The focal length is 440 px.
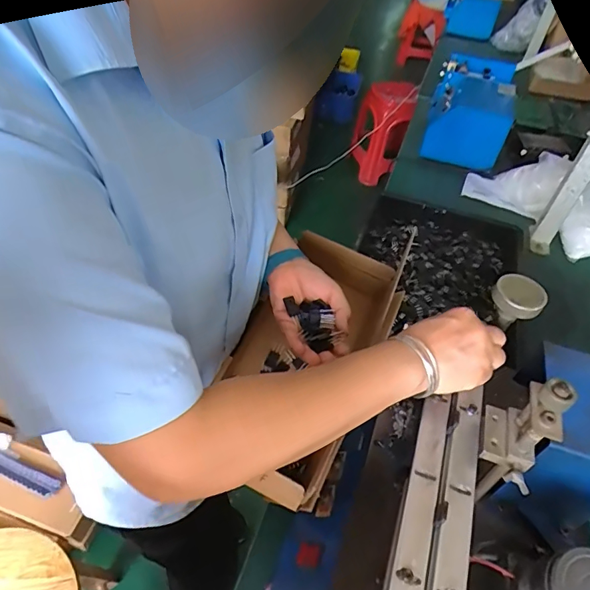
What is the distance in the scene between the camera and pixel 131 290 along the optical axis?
0.269 m

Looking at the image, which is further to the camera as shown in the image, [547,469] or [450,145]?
[450,145]

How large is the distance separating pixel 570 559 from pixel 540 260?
97.7 cm

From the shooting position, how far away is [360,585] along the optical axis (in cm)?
44.1

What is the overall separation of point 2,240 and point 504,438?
41.6 cm

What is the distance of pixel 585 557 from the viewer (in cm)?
36.4

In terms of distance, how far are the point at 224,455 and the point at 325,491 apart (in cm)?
28.8

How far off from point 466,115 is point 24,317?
55.83 inches

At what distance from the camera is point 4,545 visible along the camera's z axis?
715mm

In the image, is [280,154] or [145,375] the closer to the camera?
[145,375]

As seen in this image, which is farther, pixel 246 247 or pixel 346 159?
pixel 346 159

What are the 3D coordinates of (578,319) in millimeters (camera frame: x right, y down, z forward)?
(654, 56, 1025)

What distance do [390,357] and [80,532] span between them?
113.2cm

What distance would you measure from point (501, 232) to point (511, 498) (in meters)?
0.826

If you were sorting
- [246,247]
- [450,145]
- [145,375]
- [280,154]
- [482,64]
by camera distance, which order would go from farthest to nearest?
[280,154], [482,64], [450,145], [246,247], [145,375]

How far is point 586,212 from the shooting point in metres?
1.210

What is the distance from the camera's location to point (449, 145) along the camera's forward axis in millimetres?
1407

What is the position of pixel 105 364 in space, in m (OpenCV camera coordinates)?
(-0.111, 0.041, 0.261)

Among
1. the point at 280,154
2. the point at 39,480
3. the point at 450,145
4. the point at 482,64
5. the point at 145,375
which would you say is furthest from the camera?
the point at 280,154

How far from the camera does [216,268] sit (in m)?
0.435

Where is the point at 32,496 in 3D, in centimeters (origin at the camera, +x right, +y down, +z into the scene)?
(-70.0, 53.7, 118.3)

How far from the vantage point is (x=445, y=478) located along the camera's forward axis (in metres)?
0.399

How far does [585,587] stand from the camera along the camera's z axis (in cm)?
35.1
